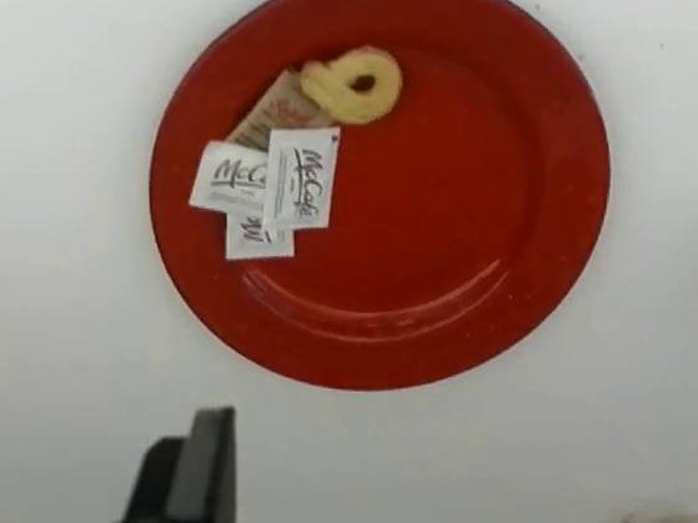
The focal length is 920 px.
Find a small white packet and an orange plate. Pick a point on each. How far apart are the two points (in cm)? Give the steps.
Small white packet: pixel (305, 145), depth ≈ 52.5 cm
Orange plate: pixel (450, 254), depth ≈ 56.6 cm
Difference across the image ≈ 10.7 cm
Depth difference = 56.6 - 52.5 = 4.1 cm
Distance = √(difference across the image² + depth difference²) = √(10.7² + 4.1²) = 11.5 cm
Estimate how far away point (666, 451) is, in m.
0.654
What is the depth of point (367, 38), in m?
0.485
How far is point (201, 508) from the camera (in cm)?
12.3
